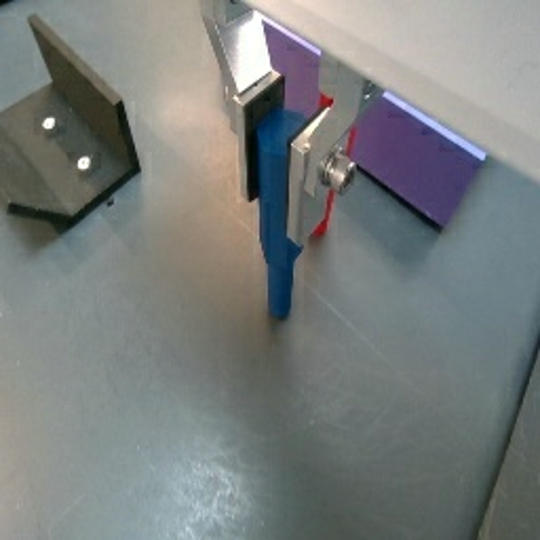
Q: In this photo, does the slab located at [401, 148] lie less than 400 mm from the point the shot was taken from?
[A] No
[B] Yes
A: [B] Yes
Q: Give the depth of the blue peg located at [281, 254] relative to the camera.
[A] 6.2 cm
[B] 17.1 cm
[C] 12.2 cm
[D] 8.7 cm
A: [B] 17.1 cm
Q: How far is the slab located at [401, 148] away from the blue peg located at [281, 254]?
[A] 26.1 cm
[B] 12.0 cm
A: [B] 12.0 cm
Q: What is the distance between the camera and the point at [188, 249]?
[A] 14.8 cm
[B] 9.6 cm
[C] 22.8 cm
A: [C] 22.8 cm
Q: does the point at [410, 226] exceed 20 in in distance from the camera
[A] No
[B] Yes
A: [A] No
